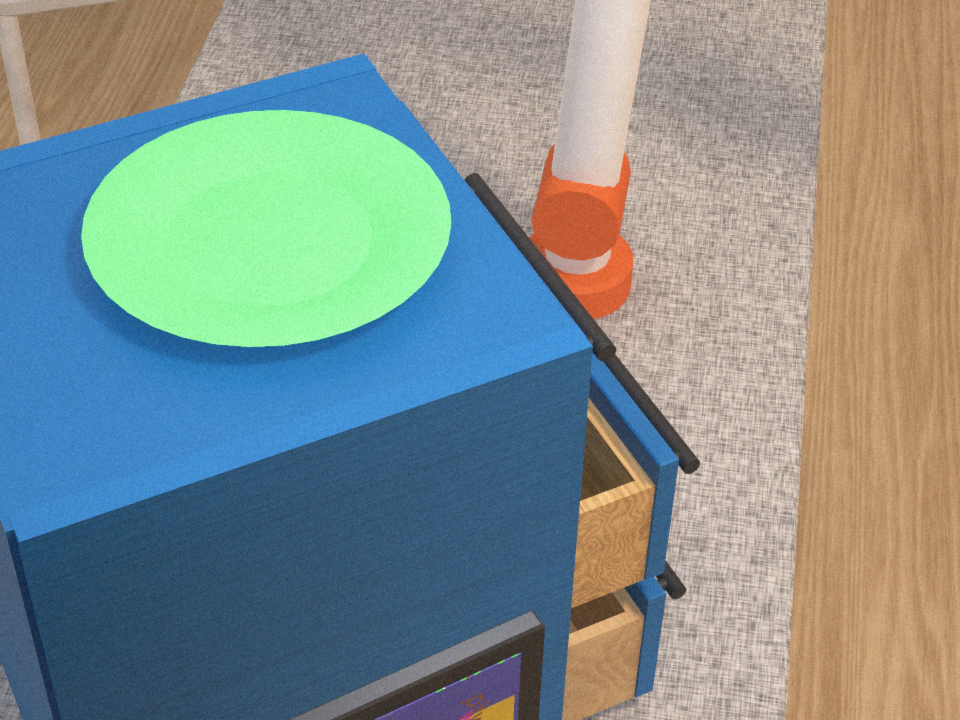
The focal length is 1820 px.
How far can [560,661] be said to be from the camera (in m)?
1.00

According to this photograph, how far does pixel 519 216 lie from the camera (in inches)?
57.86

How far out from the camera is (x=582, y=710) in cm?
109.7

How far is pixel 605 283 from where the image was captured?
136.1cm

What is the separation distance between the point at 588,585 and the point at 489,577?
0.367ft

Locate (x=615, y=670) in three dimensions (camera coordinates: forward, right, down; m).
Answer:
(1.084, 0.081, 0.185)

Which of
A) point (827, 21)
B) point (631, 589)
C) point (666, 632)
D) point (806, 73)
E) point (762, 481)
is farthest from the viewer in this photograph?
point (827, 21)

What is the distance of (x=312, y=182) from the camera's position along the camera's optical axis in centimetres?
91.0

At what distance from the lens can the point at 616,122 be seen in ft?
4.17

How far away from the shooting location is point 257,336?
0.81 metres

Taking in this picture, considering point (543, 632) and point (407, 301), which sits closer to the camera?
point (543, 632)

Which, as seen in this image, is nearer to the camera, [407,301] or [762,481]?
[407,301]

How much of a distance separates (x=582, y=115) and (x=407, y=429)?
509 mm

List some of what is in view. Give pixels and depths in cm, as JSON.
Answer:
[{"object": "plate", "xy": [266, 228], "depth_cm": 88.4}]

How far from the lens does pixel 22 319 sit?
841mm

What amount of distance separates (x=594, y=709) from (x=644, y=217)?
497 mm

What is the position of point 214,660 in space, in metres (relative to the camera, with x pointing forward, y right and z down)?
(0.855, -0.125, 0.142)

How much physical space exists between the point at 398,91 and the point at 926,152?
1497 millimetres
